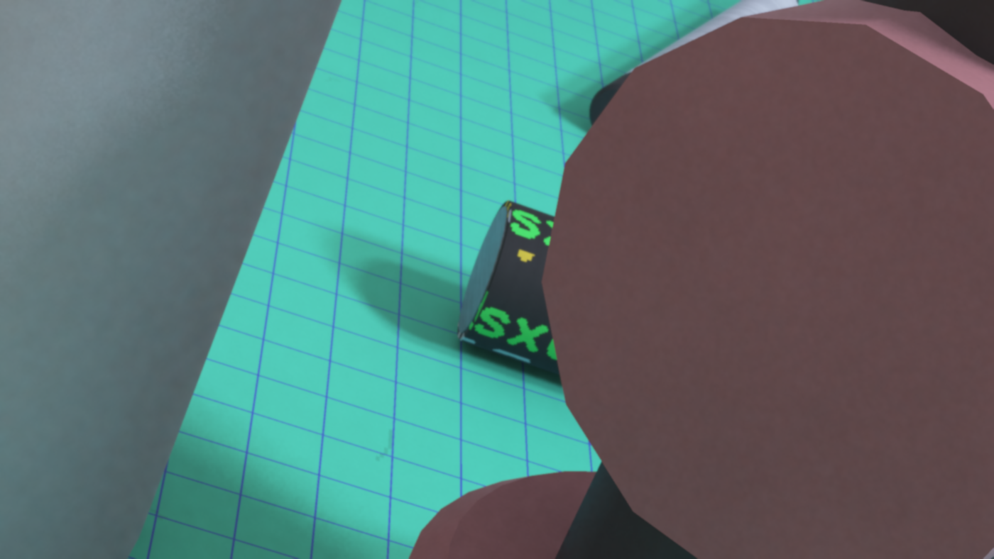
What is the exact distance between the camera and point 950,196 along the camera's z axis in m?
0.234

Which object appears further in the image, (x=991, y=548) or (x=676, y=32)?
(x=676, y=32)

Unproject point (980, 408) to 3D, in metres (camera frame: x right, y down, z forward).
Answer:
(0.048, 0.013, 0.236)

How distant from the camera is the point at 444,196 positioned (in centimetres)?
46.7

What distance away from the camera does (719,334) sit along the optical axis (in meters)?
0.251

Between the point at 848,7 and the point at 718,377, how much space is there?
41 millimetres

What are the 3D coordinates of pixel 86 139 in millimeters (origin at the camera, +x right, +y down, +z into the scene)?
(-47, -16, 272)

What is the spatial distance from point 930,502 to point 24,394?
0.368 feet

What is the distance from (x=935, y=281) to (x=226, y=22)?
0.087 meters

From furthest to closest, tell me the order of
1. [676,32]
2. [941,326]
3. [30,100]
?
[676,32] → [30,100] → [941,326]

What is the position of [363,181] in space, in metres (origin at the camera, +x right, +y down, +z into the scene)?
(-0.026, -0.019, 0.459)

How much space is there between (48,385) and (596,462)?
13.2 cm

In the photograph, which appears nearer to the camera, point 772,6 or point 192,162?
point 192,162

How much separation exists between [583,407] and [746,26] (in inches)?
1.87

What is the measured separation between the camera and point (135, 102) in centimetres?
27.2

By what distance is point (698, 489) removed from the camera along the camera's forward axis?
0.256 m

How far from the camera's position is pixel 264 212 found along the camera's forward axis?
0.433 meters

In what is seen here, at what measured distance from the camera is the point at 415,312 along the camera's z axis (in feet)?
1.383

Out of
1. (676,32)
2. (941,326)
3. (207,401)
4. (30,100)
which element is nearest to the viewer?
(941,326)

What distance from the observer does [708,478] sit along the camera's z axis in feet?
0.838

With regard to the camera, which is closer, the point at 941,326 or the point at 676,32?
the point at 941,326

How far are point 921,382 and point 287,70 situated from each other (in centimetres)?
9.0

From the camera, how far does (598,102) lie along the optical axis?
51.7 centimetres
